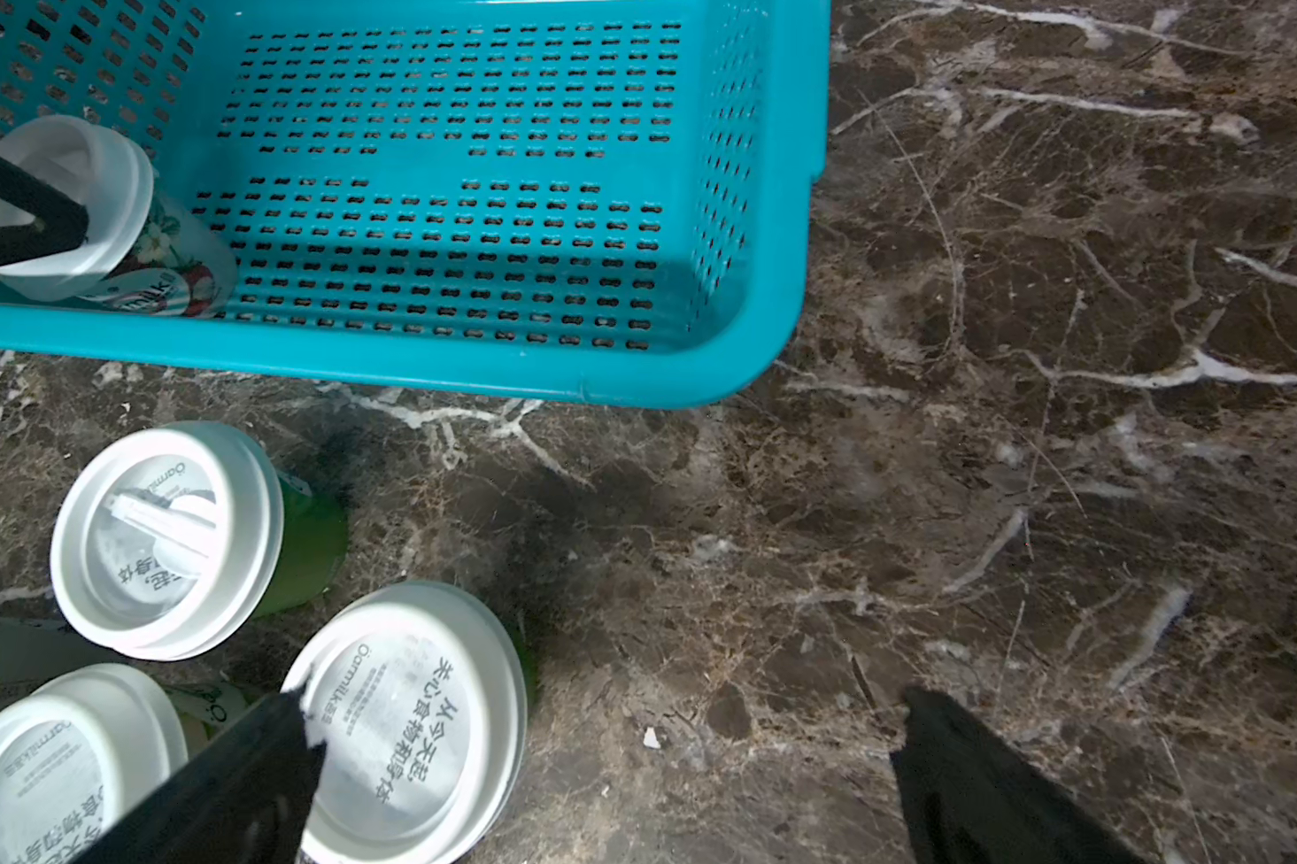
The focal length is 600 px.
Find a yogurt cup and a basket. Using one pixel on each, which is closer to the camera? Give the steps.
Yogurt cup: at (195, 540), depth ≈ 19.5 cm
Basket: at (460, 60), depth ≈ 32.0 cm
Compare the depths: 19.5 < 32.0
Closer: yogurt cup
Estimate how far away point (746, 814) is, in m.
0.210
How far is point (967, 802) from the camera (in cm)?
7.6
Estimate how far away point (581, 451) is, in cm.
25.5
